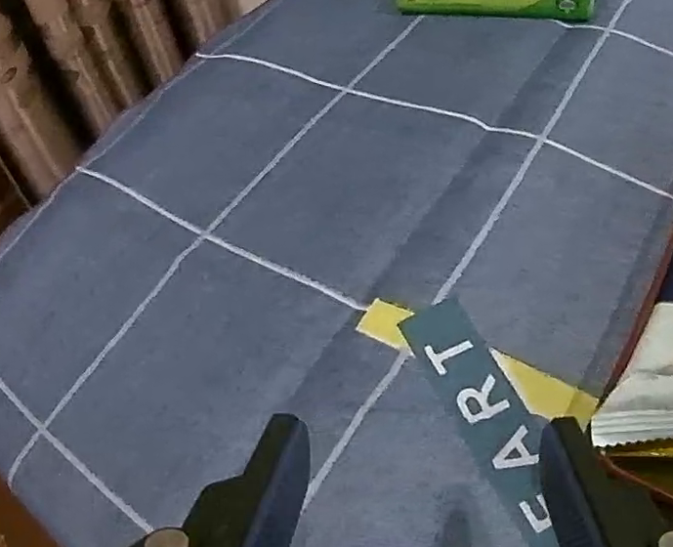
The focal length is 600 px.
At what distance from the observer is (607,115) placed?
29.2 cm

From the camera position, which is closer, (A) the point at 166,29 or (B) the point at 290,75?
(B) the point at 290,75

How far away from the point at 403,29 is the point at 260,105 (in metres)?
0.11

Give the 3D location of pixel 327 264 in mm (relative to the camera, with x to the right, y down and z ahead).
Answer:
(-4, -4, 269)

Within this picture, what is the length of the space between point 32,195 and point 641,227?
75.1 centimetres

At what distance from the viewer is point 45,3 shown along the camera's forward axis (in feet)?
2.03

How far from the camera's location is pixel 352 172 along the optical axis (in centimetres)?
30.1

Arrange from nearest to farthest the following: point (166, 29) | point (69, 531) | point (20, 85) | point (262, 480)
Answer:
point (262, 480) < point (69, 531) < point (20, 85) < point (166, 29)

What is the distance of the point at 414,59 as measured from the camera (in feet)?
1.16

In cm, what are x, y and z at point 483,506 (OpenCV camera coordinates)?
(5.0, 8.2, 19.4)

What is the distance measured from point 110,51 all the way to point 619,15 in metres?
0.64

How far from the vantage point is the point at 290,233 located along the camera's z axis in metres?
0.28

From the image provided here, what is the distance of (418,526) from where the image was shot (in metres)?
0.19

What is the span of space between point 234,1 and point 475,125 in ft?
2.19

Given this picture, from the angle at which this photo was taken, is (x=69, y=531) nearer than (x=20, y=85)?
Yes

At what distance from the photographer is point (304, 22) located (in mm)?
403

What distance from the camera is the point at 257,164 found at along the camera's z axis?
0.32 meters

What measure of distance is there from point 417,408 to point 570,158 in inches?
5.88

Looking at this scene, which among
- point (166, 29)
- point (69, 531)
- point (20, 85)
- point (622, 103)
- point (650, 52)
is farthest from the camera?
point (166, 29)

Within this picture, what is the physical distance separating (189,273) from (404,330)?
0.360 ft

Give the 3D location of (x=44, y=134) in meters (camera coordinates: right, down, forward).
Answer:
(-0.386, -0.177, 0.704)

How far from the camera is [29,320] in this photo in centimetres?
28.6

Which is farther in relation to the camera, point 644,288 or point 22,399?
point 22,399
